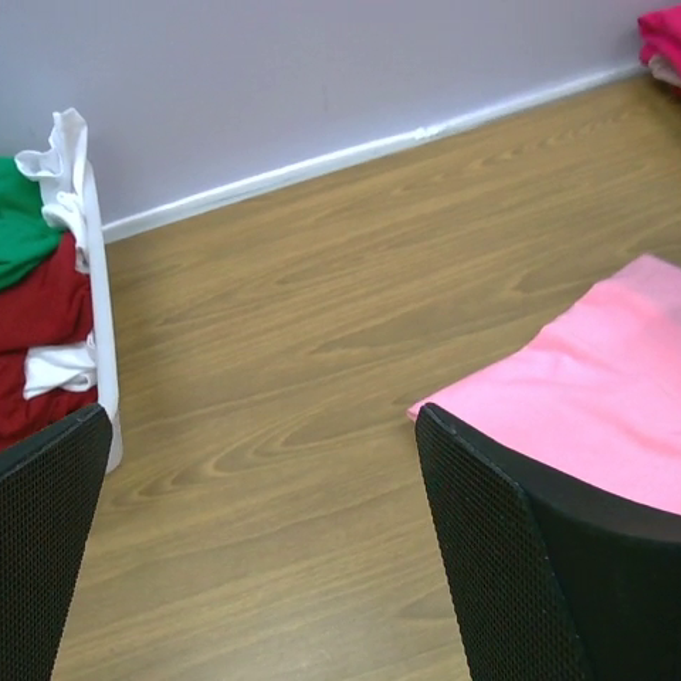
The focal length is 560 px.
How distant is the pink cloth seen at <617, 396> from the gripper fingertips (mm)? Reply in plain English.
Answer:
353 millimetres, roughly.
